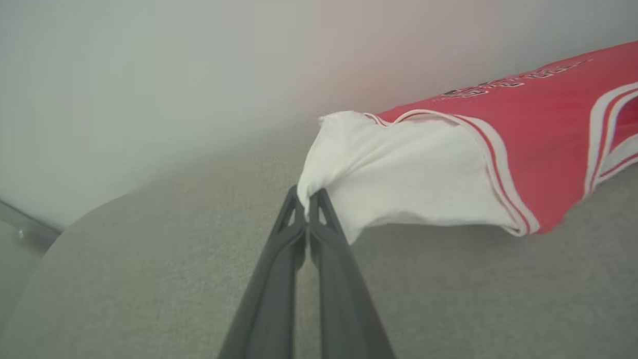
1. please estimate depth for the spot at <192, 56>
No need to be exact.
~0.35 meters
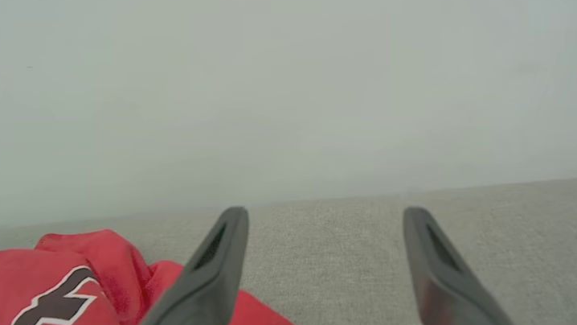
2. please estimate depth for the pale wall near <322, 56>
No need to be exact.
~0.50 meters
